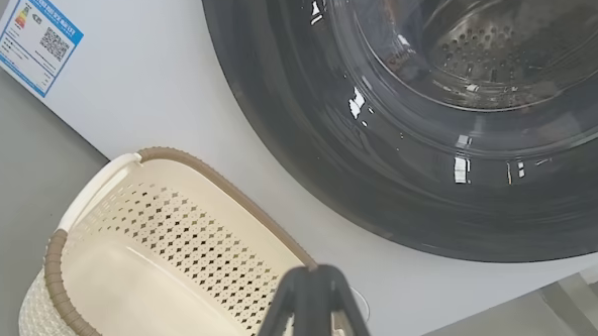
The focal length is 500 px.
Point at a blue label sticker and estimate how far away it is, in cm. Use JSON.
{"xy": [37, 39], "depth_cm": 47.3}
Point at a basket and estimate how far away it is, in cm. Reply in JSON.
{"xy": [168, 256], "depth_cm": 54.9}
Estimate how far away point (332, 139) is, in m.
0.420
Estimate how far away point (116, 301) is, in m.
0.497
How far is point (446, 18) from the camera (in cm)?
40.1
